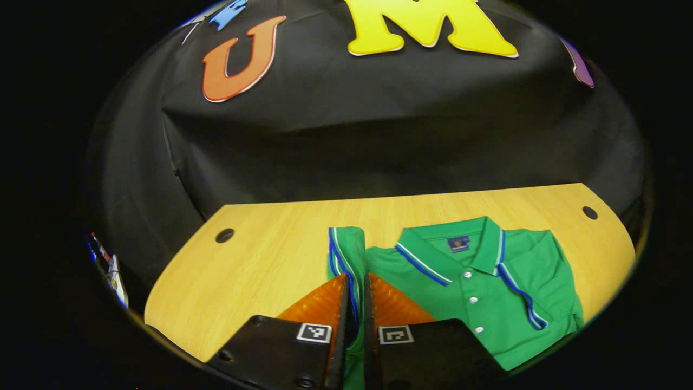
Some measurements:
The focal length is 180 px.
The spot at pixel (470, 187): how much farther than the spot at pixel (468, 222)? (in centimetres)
5.7 cm
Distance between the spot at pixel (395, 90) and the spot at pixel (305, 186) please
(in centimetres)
25.8 cm
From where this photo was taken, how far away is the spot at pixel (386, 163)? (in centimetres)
28.8 cm
